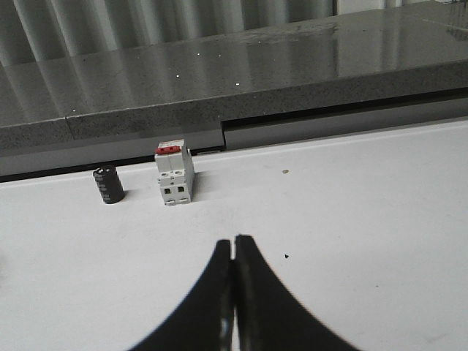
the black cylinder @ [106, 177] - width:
2.8 centimeters
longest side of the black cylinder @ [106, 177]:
5.2 centimeters
